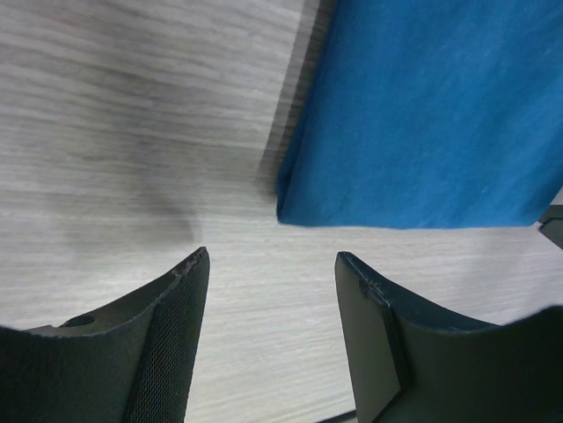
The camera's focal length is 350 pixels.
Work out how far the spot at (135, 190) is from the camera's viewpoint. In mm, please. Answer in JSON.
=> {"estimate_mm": 133}
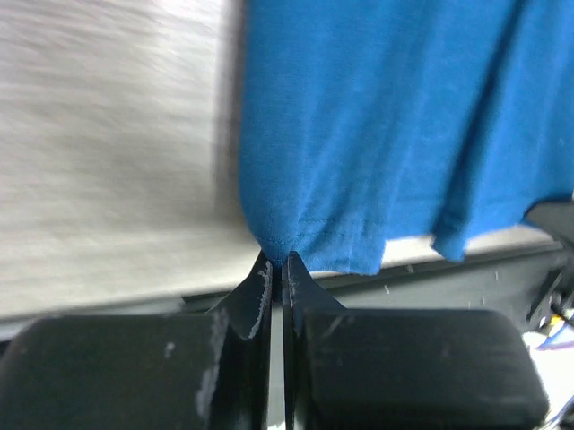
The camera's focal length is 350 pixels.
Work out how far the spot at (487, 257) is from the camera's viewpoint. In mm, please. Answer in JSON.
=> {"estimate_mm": 273}
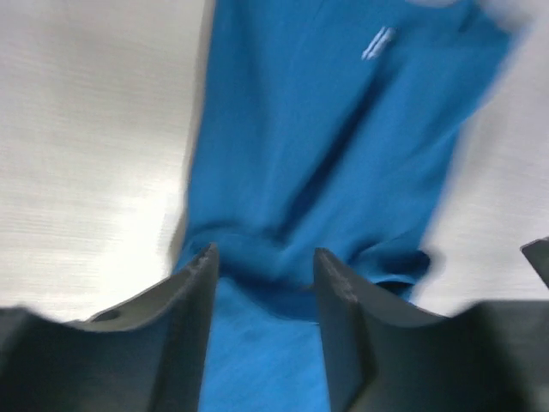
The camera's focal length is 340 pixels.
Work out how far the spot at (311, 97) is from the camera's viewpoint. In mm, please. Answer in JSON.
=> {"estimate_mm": 226}
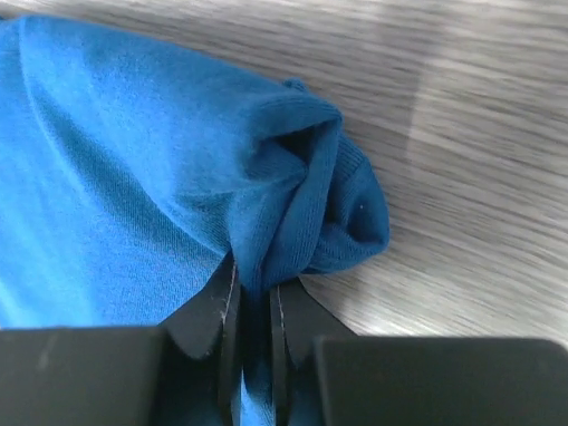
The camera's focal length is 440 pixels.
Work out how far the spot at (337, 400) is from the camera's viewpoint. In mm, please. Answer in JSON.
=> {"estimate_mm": 35}
